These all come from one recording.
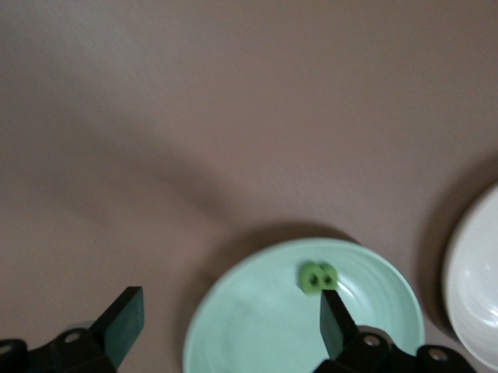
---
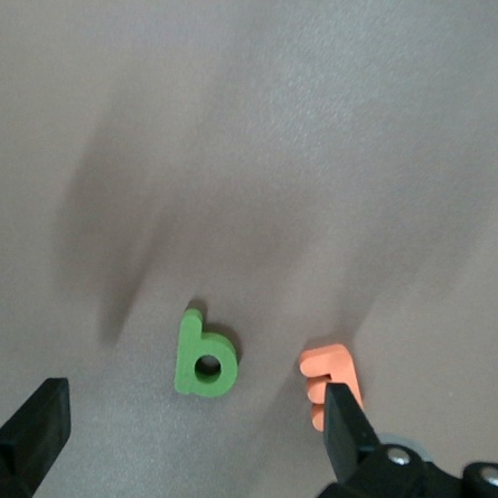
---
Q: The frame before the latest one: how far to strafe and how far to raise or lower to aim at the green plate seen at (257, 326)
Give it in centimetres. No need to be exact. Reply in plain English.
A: Approximately 2cm right and 6cm down.
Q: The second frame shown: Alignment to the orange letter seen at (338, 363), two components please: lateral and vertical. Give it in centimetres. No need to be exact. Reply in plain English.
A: 5cm right and 1cm up should do it.
